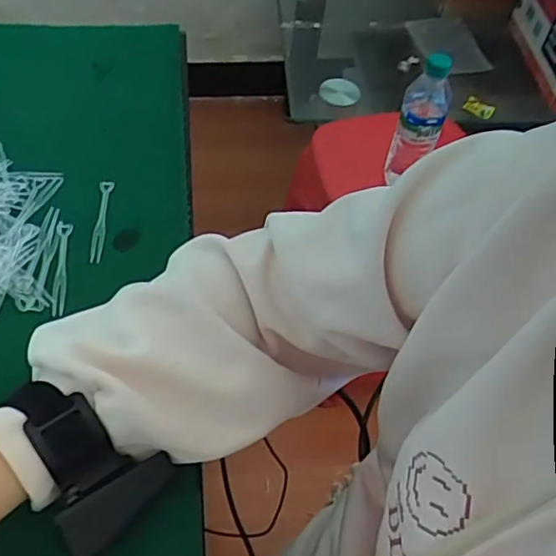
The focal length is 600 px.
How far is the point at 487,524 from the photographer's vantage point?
270 mm

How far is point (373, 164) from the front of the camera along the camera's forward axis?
3.669 ft

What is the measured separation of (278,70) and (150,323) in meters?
1.513

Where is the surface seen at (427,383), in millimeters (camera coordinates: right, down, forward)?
(84, 60, 340)

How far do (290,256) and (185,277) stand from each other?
7.1 centimetres

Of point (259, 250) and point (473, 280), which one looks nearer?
point (473, 280)

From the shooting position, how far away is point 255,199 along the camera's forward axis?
1.610 m

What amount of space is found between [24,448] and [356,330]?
0.193 metres

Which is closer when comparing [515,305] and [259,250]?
[515,305]

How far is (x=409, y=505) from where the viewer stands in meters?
0.315

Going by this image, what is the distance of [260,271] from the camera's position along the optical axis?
0.388 meters

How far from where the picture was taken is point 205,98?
169.2 cm

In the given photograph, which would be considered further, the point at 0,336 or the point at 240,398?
the point at 0,336

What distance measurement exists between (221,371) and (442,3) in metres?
1.191

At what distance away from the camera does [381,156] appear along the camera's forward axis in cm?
111.5

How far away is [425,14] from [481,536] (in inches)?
49.42

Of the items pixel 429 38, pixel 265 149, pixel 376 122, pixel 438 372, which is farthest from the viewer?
pixel 265 149

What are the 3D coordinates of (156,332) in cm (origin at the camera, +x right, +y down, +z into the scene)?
(-7.3, 3.3, 36.3)

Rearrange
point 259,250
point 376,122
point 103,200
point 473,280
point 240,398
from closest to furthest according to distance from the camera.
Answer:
point 473,280, point 240,398, point 259,250, point 103,200, point 376,122

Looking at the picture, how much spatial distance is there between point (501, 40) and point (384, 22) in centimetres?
25.6

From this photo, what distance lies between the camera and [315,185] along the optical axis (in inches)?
43.08

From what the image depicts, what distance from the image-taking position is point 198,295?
387mm

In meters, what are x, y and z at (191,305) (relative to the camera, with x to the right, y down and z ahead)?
(-0.055, 0.017, 0.382)
